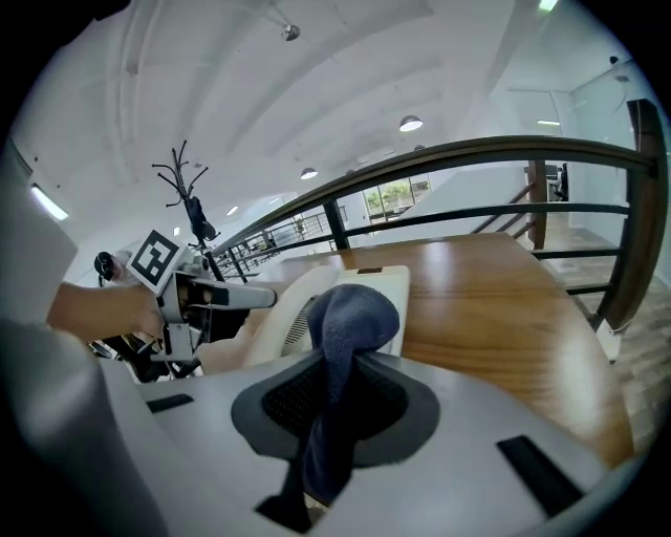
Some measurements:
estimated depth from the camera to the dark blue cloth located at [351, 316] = 10 cm.
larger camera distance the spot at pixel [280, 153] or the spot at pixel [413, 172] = The spot at pixel [280, 153].
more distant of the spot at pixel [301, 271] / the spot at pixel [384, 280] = The spot at pixel [301, 271].
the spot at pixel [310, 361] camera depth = 8 cm.
